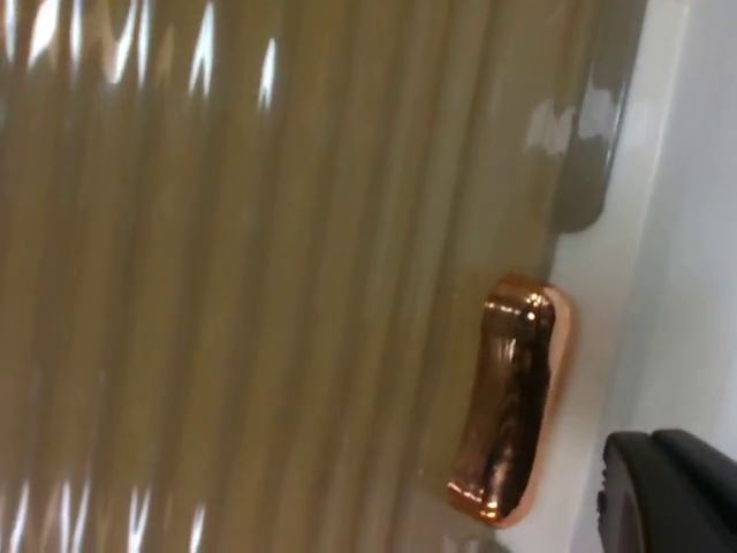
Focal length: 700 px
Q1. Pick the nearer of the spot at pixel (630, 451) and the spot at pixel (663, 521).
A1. The spot at pixel (663, 521)

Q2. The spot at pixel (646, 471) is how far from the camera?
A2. Roughly 10.1 centimetres

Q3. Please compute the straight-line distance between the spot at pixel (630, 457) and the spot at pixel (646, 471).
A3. Roughly 0.5 centimetres

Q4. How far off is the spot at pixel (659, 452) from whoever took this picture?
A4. Roughly 10.8 centimetres

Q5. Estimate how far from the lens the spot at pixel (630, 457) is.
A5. Roughly 10.6 centimetres

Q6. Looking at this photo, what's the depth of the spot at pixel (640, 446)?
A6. Roughly 11.0 centimetres

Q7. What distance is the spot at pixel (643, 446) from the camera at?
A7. Roughly 11.0 centimetres

